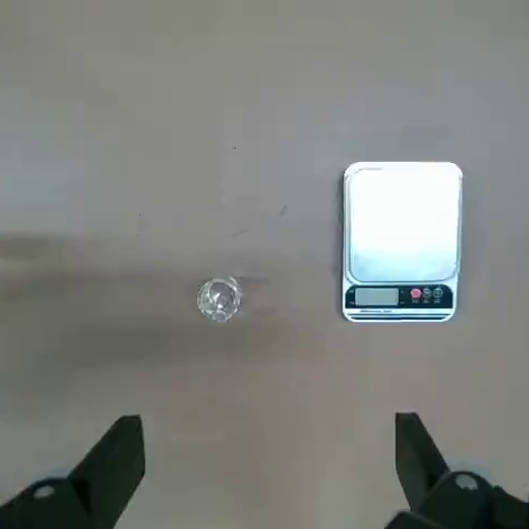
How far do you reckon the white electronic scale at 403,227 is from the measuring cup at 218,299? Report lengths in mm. approximately 257 mm
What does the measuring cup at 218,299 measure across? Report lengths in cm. approximately 5.7 cm
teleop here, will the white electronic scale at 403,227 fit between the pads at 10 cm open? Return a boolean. false
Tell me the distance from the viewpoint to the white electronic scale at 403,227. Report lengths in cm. approximately 52.5 cm
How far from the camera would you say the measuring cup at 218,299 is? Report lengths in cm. approximately 56.9 cm
